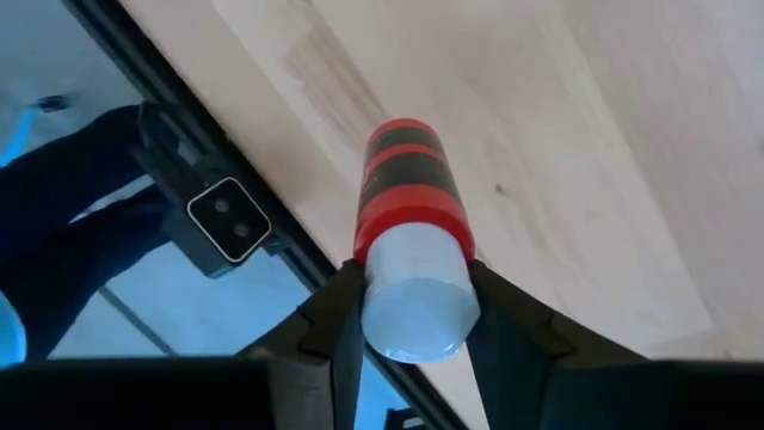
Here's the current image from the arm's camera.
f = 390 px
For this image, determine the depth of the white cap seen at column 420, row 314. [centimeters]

8.8 centimetres.

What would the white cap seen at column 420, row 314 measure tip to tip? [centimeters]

3.4 centimetres.

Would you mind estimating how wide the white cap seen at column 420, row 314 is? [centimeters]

2.4 centimetres.

